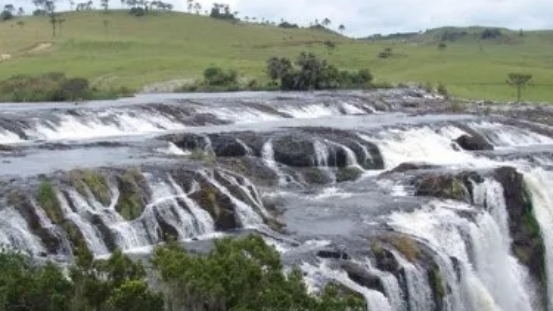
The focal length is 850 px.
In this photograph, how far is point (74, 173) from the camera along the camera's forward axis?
72.8ft

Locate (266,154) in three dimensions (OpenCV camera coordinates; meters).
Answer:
(-0.40, -0.04, 31.99)

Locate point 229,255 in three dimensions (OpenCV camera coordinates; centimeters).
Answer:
(-64, 137, 1152)

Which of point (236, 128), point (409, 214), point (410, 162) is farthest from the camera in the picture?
point (236, 128)

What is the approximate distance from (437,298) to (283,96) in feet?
135

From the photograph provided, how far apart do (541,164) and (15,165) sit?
724 inches

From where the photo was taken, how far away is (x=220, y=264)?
35.9ft

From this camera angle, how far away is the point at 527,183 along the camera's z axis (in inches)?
1119

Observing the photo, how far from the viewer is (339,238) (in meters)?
20.6

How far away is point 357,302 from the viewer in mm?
12549

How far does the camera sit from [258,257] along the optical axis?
11.8 metres

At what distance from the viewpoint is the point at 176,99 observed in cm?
5491

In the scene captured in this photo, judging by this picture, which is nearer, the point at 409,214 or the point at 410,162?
the point at 409,214

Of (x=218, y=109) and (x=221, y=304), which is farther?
(x=218, y=109)

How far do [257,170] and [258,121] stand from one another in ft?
50.1

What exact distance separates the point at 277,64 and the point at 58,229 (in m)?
51.8

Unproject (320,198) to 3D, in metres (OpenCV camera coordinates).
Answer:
(1.38, 1.35, 26.65)

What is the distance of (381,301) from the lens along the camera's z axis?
1726 centimetres

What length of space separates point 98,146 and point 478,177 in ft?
45.7

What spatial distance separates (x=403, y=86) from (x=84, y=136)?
135 ft

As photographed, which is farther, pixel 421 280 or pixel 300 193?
pixel 300 193

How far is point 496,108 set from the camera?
168ft

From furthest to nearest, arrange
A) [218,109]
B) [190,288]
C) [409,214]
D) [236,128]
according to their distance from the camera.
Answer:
1. [218,109]
2. [236,128]
3. [409,214]
4. [190,288]
